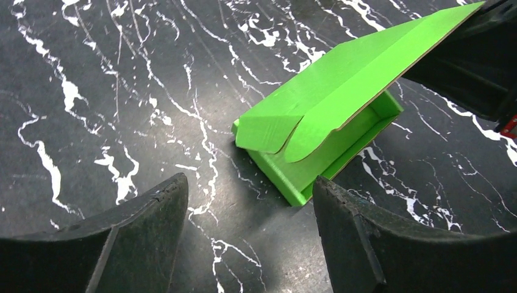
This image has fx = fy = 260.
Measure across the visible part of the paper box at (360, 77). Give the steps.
Physical span ≈ 14.5 cm
Endpoints: (262, 169), (426, 16)
Span in the image = √((426 − 262)² + (169 − 16)²) = 224 px
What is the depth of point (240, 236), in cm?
20.0
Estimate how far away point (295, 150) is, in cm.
13.0
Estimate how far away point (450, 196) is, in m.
0.241
